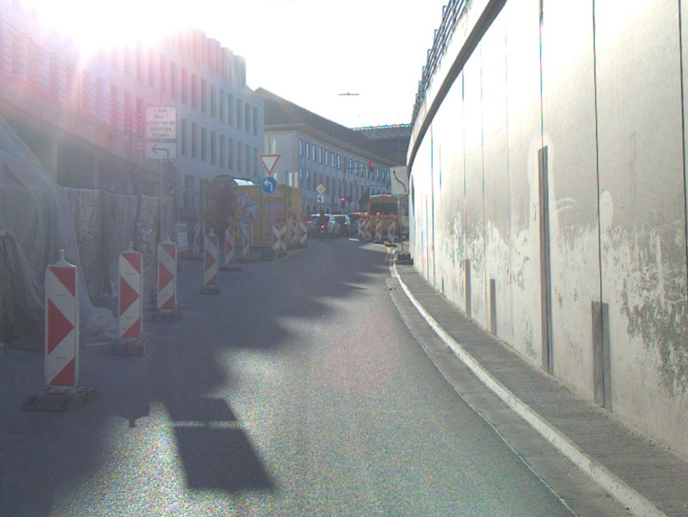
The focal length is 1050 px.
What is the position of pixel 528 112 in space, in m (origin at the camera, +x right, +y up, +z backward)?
(2.01, 1.52, -11.57)

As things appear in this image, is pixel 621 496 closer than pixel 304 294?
Yes

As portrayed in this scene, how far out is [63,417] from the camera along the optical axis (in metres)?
8.60

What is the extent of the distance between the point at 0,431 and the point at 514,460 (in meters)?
3.89

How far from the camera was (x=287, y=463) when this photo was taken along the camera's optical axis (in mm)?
7082

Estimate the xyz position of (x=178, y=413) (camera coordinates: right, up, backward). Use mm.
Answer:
(-1391, -1232, -8827)

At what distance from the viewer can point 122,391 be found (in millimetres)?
9910

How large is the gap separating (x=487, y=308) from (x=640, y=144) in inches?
290

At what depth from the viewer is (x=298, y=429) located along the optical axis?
8.22m

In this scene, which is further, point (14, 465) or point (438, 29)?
point (438, 29)

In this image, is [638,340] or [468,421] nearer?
[638,340]

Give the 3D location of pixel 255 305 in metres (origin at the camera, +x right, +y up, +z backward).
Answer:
(-1.61, -0.82, -19.19)

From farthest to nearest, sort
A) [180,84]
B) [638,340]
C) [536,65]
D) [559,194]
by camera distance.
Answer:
[180,84] → [536,65] → [559,194] → [638,340]

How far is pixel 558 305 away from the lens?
10372mm

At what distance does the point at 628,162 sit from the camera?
316 inches

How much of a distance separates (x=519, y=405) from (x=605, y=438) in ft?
6.29

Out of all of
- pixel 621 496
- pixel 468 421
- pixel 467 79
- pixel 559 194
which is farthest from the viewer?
pixel 467 79

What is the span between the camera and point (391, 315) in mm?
17662

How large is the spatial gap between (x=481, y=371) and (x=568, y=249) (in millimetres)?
2030

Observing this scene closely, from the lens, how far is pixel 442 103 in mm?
20705

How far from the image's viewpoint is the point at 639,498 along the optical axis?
603cm

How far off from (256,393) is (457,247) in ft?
28.9

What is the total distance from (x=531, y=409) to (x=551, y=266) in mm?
2048
